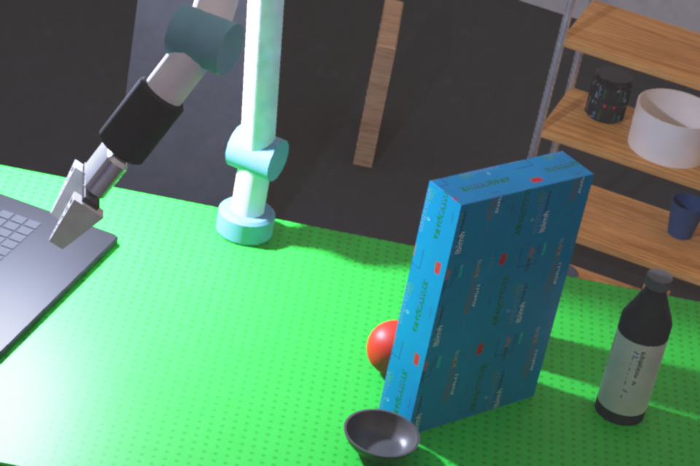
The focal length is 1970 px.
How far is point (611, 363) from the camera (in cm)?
230.9
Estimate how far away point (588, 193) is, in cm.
220.4
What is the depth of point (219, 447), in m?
2.163
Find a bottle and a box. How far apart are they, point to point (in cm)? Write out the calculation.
Bottle: at (636, 353), depth ~ 227.8 cm
Box: at (484, 288), depth ~ 218.1 cm
Difference across the image ~ 19.9 cm
Depth difference = 227.8 - 218.1 = 9.7 cm
Distance = sqrt(difference across the image**2 + depth difference**2) = sqrt(19.9**2 + 9.7**2) = 22.1 cm
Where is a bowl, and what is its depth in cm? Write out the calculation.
Location: (381, 435)
Opposite edges: (345, 435), (419, 435)
Span in pixels = 419 - 345 = 74 px
Physical span ~ 8.3 cm
Distance from the camera = focal length * physical span / span in pixels = 1970 * 8.3 / 74 = 221.0 cm
